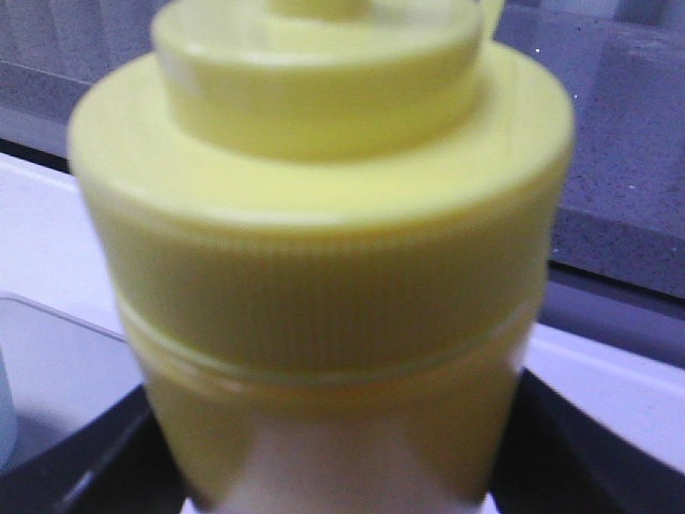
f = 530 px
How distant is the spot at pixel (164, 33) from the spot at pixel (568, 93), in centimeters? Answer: 48.7 cm.
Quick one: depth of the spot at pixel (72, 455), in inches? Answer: 2.6 in.
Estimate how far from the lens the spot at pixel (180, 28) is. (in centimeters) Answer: 6.6 cm.
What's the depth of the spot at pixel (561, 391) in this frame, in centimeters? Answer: 32.0 cm.
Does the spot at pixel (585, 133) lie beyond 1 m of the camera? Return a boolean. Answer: False
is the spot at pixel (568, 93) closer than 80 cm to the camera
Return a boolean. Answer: True
